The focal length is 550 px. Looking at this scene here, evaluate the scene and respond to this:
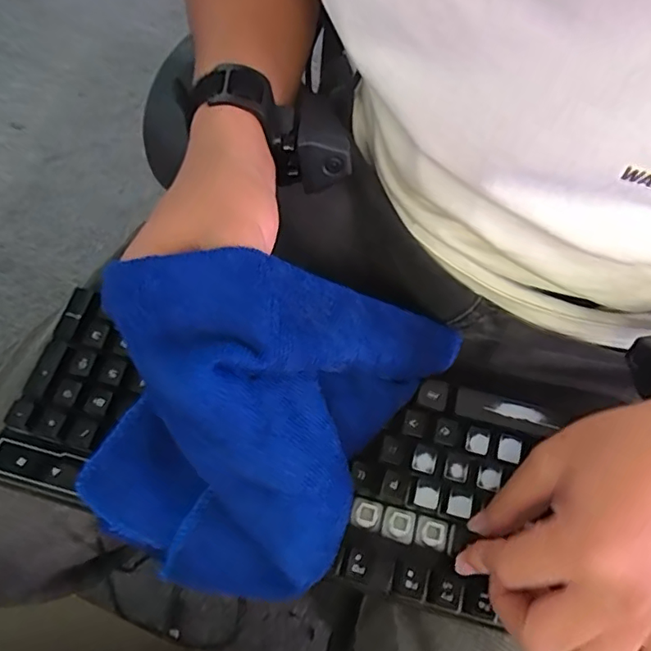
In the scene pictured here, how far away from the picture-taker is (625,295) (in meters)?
0.331

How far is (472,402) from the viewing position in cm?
33.6

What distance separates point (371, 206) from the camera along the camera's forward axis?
381mm

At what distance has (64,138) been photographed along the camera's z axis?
1.107 m

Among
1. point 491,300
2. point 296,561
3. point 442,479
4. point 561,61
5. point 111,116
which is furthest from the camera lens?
point 111,116

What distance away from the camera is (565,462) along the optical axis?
260 millimetres

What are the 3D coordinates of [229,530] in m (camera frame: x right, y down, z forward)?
(-0.050, 0.106, 0.286)

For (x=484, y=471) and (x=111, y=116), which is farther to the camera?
(x=111, y=116)

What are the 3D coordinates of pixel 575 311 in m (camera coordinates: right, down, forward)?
(0.162, -0.009, 0.358)

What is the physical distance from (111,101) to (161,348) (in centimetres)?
108.5

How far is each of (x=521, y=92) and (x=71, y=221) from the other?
0.995 metres

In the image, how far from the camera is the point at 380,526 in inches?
12.45

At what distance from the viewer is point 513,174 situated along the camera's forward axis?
27.6cm

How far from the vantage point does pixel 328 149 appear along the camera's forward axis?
308 mm

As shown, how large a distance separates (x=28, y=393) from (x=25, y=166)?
0.931 metres

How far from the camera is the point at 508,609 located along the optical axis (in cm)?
26.4

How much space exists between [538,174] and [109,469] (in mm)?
270

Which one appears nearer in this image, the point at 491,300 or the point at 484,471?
the point at 484,471

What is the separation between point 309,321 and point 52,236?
949mm

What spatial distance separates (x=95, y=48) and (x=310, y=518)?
1224mm

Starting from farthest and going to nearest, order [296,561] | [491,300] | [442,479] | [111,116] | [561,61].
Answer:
[111,116] → [491,300] → [442,479] → [296,561] → [561,61]

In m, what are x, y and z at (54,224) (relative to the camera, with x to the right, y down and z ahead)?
(-0.515, -0.192, 1.051)

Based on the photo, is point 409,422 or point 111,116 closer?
point 409,422
